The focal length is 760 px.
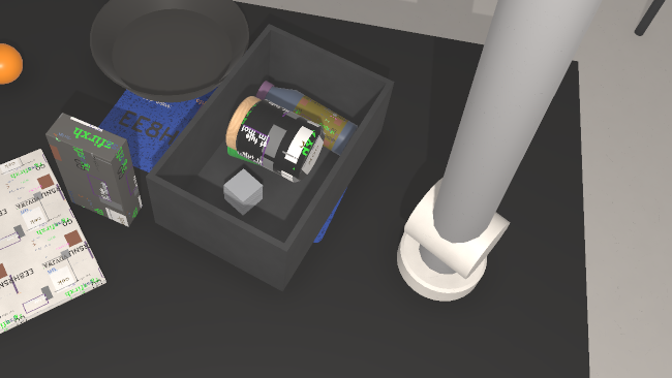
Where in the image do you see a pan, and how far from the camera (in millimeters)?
(162, 32), 1196 millimeters

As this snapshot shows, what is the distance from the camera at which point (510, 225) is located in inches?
42.67

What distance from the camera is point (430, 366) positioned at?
0.967 meters

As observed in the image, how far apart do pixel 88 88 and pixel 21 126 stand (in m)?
0.113

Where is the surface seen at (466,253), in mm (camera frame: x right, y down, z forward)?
(155, 77, 908)

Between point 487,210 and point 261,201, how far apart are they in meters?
0.357

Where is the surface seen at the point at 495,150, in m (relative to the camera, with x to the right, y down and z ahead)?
(0.145, -0.035, 0.690)

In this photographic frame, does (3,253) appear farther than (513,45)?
Yes

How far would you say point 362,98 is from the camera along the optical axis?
109.1cm

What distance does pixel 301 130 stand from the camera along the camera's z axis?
0.943 m

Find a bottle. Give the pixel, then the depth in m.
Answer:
(312, 112), 1.054 m

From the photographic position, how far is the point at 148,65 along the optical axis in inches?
45.64

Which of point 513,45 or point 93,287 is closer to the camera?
point 513,45

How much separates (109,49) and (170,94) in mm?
128

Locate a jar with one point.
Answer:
(275,137)

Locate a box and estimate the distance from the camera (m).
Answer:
[95, 168], 0.913 m

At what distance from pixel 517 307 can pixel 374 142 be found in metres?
0.313

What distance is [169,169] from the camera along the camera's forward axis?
963 mm

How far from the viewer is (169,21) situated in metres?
1.209

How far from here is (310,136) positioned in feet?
3.086
